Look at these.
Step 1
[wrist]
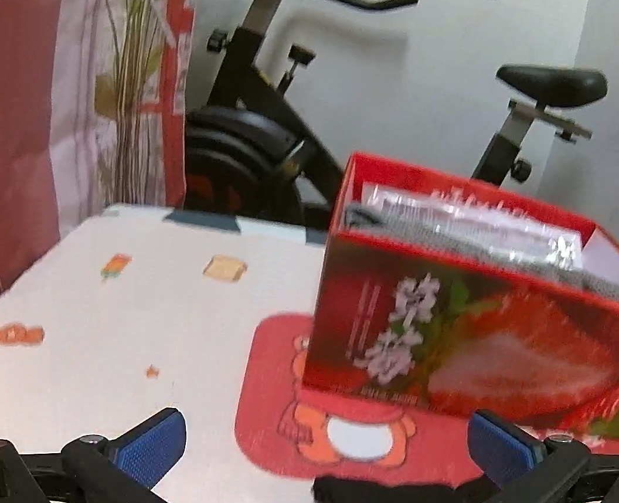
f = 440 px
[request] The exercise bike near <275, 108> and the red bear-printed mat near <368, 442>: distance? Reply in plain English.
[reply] Around 74.5 centimeters.
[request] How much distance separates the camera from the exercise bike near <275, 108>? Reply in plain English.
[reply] I'd estimate 87.7 centimeters.
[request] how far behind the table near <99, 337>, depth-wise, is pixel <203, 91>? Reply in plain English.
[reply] Close to 77.7 centimeters.
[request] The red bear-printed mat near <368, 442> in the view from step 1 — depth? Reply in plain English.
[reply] About 27.8 centimeters.
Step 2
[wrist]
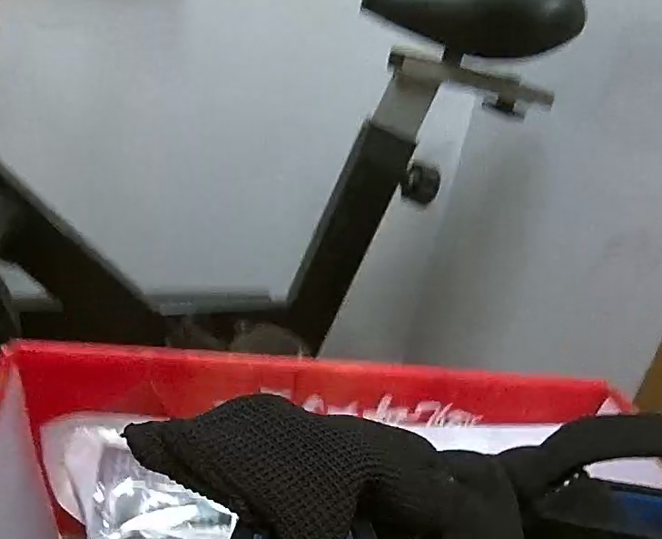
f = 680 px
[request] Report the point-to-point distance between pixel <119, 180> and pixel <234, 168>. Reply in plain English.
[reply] 17.2 centimeters
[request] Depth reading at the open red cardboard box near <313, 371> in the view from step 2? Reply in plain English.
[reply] Around 30.0 centimeters.
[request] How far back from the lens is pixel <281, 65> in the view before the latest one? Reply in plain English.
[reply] Close to 110.0 centimeters.
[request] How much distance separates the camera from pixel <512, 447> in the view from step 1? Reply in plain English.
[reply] Pixel <512, 447> in the view from step 1 sits about 9.5 centimeters away.
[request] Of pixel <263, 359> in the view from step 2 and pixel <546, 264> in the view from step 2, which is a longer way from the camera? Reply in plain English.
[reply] Pixel <546, 264> in the view from step 2 sits farther back.
